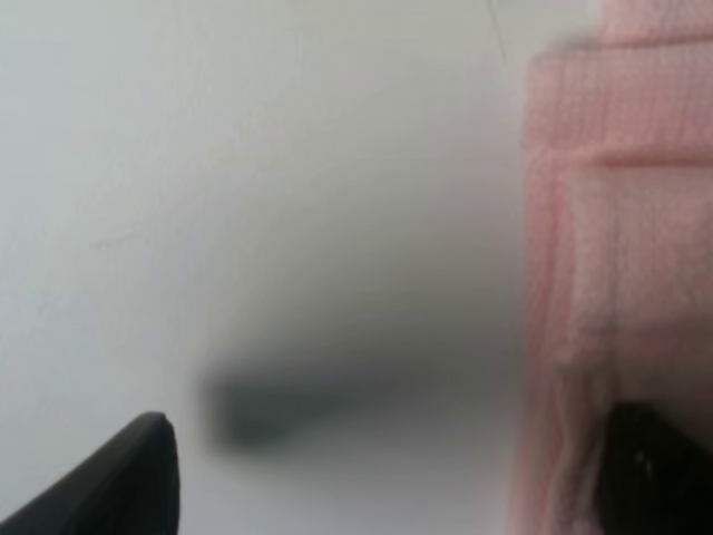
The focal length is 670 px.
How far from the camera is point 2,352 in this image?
13.3 centimetres

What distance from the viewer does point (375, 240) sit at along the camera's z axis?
11.3cm

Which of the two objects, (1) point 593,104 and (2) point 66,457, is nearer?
(1) point 593,104

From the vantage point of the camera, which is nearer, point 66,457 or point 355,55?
point 355,55

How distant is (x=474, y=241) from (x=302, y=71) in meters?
0.04

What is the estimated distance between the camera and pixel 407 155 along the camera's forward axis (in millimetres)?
108

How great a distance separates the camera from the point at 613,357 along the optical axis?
0.11 metres

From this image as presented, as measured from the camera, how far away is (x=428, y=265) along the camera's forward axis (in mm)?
114

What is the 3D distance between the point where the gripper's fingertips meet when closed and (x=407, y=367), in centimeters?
1.3

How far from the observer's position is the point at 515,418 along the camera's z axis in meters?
0.13

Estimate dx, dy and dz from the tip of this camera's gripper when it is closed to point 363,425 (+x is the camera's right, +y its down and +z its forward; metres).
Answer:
(-0.003, 0.000, 0.008)

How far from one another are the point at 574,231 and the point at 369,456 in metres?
0.06

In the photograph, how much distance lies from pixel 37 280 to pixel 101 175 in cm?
2.7

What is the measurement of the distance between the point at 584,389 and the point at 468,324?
2.3 cm

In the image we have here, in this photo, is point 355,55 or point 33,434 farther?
point 33,434

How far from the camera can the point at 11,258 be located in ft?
0.41

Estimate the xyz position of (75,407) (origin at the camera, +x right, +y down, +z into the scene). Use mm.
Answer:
(-58, 27, 138)

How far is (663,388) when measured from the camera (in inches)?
4.54

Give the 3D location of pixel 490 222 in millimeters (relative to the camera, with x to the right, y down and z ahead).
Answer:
(21, -8, 110)

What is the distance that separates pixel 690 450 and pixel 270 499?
0.271 feet

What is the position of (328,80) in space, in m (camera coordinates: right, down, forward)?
(-0.005, -0.029, 0.105)

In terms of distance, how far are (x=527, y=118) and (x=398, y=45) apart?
0.90 inches

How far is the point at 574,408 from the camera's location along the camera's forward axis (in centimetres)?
11.8

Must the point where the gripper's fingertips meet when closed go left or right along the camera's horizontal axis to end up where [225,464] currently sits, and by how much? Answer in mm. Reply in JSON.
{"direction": "left", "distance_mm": 32}
